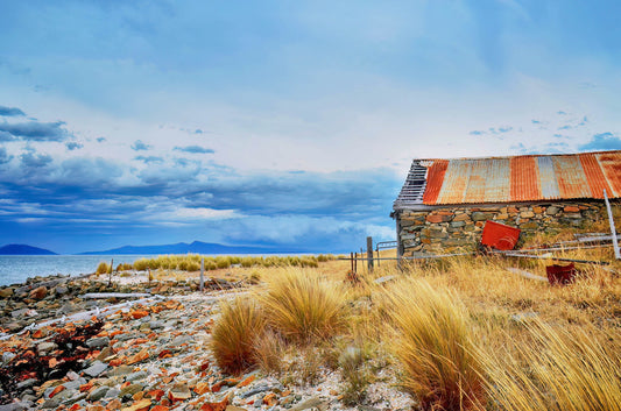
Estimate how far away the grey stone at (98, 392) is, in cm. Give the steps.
Opposite edges: (88, 398), (109, 387)
Actual size ≈ 29.7 cm
Size in pixels = √((109 - 88)² + (398 - 387)²) = 24 px
Focal length ≈ 360 px
Distance = focal length · actual size / size in pixels = 360 · 29.7 / 24 = 445.5 cm
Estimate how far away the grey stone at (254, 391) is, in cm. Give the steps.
Opposite edges: (240, 395), (271, 386)
Actual size ≈ 32.9 cm
Size in pixels = √((271 - 240)² + (395 - 386)²) = 32 px
Distance = focal length · actual size / size in pixels = 360 · 32.9 / 32 = 370.1 cm
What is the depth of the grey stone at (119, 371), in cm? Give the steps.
Opposite edges: (108, 373), (134, 367)
Actual size ≈ 38.3 cm
Size in pixels = √((134 - 108)² + (373 - 367)²) = 27 px
Distance = focal length · actual size / size in pixels = 360 · 38.3 / 27 = 510.7 cm
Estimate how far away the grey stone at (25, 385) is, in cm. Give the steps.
Opposite edges: (16, 387), (37, 381)
Actual size ≈ 32.5 cm
Size in pixels = √((37 - 16)² + (387 - 381)²) = 22 px
Distance = focal length · actual size / size in pixels = 360 · 32.5 / 22 = 531.8 cm
